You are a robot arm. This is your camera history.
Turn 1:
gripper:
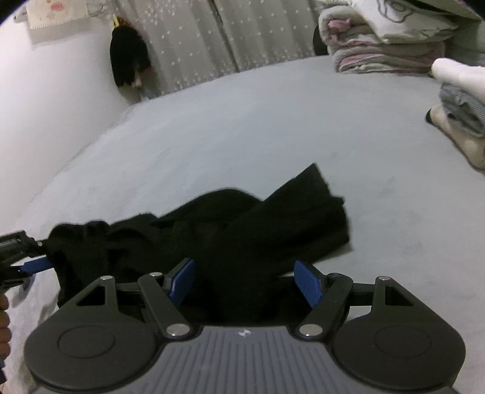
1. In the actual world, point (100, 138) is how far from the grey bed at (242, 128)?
43.0 in
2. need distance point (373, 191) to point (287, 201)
4.3 in
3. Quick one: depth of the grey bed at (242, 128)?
17.9 in
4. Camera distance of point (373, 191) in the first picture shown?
8.7 in
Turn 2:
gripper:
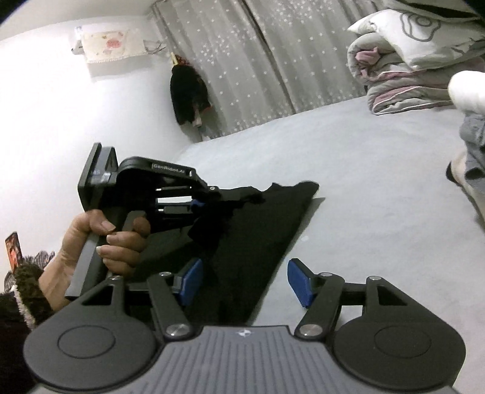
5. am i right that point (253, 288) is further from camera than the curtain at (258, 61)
no
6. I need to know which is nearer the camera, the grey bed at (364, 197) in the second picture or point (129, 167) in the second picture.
point (129, 167) in the second picture
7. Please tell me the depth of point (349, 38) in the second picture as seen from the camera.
57.8 in
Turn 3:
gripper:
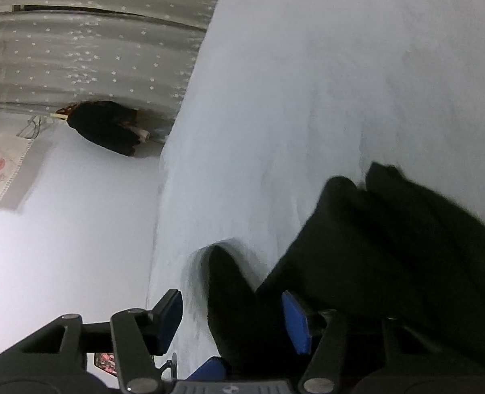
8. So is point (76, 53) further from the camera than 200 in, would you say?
no
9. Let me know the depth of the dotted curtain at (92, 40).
84.3 in
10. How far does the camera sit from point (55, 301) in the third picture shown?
69.0 in
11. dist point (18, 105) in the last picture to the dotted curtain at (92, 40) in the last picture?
47.6 in
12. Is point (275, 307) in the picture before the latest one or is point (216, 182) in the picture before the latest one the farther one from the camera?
point (216, 182) in the picture before the latest one
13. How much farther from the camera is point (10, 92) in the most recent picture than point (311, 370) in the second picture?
90.1 in
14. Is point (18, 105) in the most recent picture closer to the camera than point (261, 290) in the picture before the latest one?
no
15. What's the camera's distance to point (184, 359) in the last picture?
18.4 in
